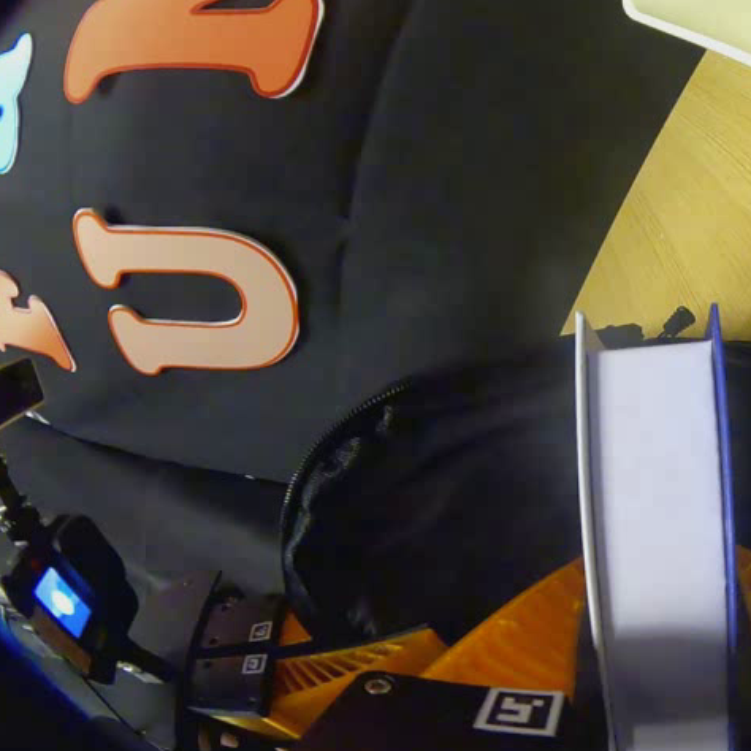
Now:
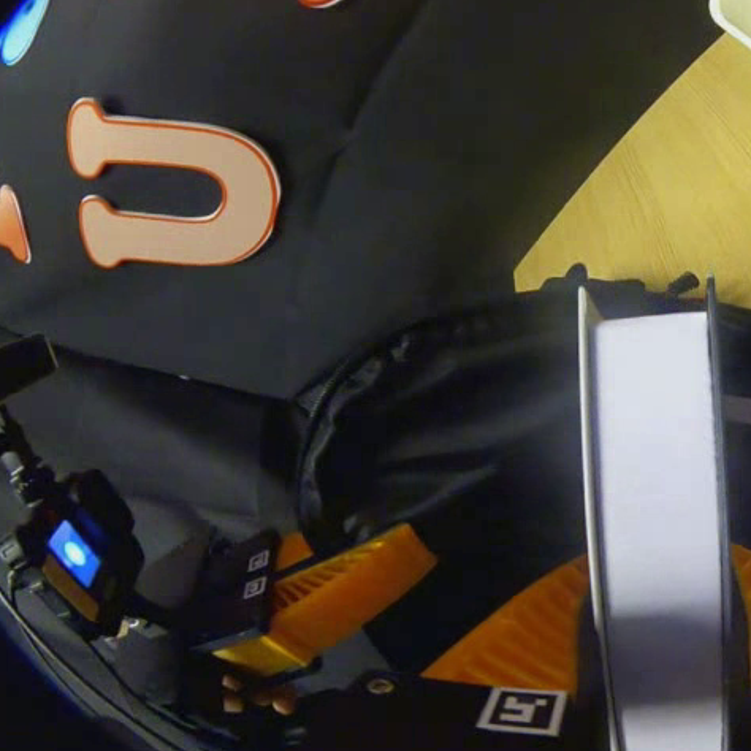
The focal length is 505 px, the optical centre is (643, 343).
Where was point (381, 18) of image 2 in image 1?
[340, 94]
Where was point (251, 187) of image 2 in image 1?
[266, 288]
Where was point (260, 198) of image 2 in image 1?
[279, 299]
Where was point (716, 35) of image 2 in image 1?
[694, 56]
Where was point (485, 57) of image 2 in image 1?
[460, 124]
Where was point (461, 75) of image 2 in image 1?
[441, 146]
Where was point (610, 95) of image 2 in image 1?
[601, 140]
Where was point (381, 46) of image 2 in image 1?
[352, 131]
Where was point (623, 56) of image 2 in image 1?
[601, 96]
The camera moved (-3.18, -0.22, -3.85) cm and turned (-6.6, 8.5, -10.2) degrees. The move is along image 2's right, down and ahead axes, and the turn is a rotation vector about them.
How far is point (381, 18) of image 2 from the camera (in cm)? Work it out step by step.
Same point in image 1: (340, 94)
Lens distortion: too large to triangulate
Depth by eye ≈ 31.0 cm
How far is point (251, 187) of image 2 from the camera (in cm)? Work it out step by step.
Same point in image 1: (266, 288)
Lens distortion: too large to triangulate
Depth by eye ≈ 40.3 cm
